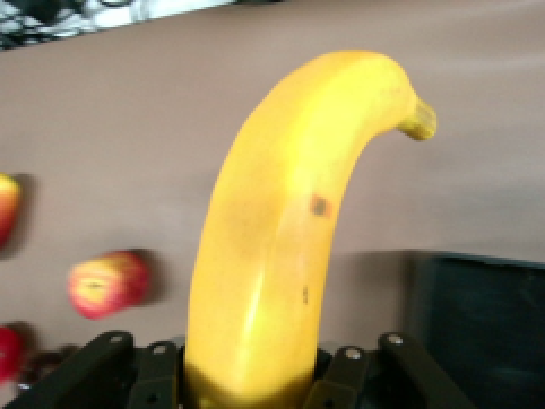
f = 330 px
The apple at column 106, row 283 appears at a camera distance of 0.34 m.
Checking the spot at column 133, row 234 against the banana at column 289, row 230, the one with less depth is the banana at column 289, row 230.
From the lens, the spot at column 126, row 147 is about 0.40 m away.
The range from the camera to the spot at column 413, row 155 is 0.35 m.
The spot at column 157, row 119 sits 0.39 m from the camera.
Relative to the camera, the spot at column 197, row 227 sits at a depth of 0.38 m.
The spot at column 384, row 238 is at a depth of 0.35 m.
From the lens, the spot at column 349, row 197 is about 0.36 m away.
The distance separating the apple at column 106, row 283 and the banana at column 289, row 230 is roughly 0.31 m.
